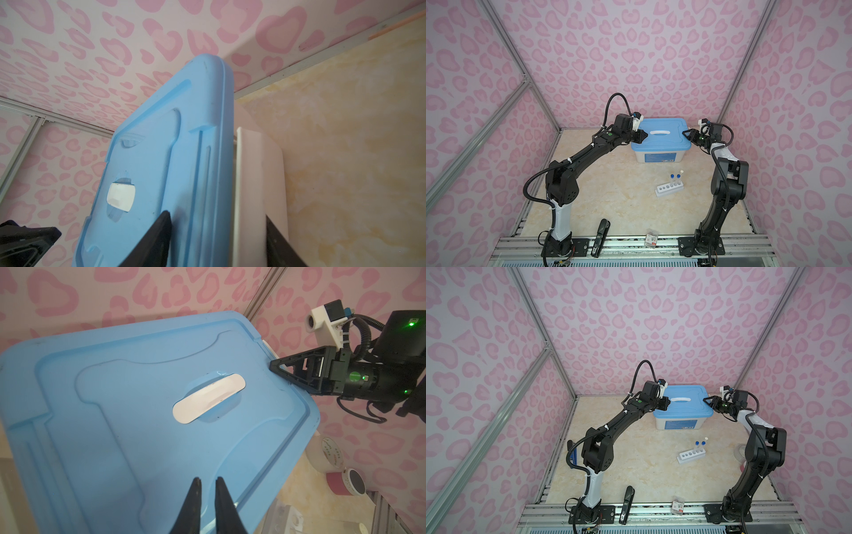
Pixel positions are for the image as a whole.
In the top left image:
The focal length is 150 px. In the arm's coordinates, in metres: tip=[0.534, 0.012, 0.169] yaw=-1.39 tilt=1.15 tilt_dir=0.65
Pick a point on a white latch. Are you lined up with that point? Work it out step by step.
White latch: at (121, 197)
Where the gripper would land if lowered vertically: (209, 219)
Gap right in the image ~ -0.125 m
Gap up in the image ~ 0.021 m
Image right, in the arm's axes = (cos(yaw), sin(yaw)) = (cos(-1.39), sin(-1.39)) = (0.180, -0.984)
Image up, in the arm's axes = (-sin(yaw), cos(yaw)) = (0.984, 0.180)
Move = gap right * image right + gap up * image up = -0.125 * (0.180, -0.984) + 0.021 * (0.984, 0.180) = (-0.002, 0.127) m
Target = tip + move = (0.534, 0.012) + (-0.002, 0.127) = (0.532, 0.139) m
Length of the move = sqrt((-0.002)**2 + 0.127**2) = 0.127 m
Lined up (within 0.02 m)? 0.127 >= 0.02, so no
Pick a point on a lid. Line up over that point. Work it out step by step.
Lid: at (162, 142)
Where the gripper would land if lowered vertically: (209, 219)
Gap right in the image ~ -0.045 m
Gap up in the image ~ 0.058 m
Image right, in the arm's axes = (cos(yaw), sin(yaw)) = (cos(-1.39), sin(-1.39)) = (0.180, -0.984)
Image up, in the arm's axes = (-sin(yaw), cos(yaw)) = (0.984, 0.180)
Move = gap right * image right + gap up * image up = -0.045 * (0.180, -0.984) + 0.058 * (0.984, 0.180) = (0.049, 0.055) m
Target = tip + move = (0.534, 0.012) + (0.049, 0.055) = (0.583, 0.067) m
Length of the move = sqrt(0.049**2 + 0.055**2) = 0.074 m
Already lined up (within 0.02 m)? 0.074 >= 0.02, so no
